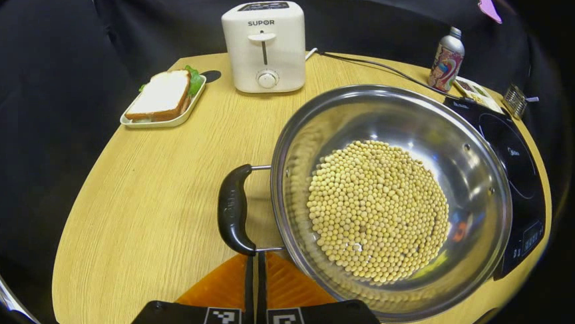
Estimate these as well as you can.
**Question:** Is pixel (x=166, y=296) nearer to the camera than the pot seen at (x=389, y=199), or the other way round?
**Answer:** pixel (x=166, y=296)

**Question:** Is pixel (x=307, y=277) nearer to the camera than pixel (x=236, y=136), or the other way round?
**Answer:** pixel (x=307, y=277)

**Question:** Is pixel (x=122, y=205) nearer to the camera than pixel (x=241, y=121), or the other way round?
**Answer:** pixel (x=122, y=205)

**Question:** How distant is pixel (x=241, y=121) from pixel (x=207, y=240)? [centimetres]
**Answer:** 19.3 centimetres

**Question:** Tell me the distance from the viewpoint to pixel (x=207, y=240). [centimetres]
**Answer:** 18.8 centimetres

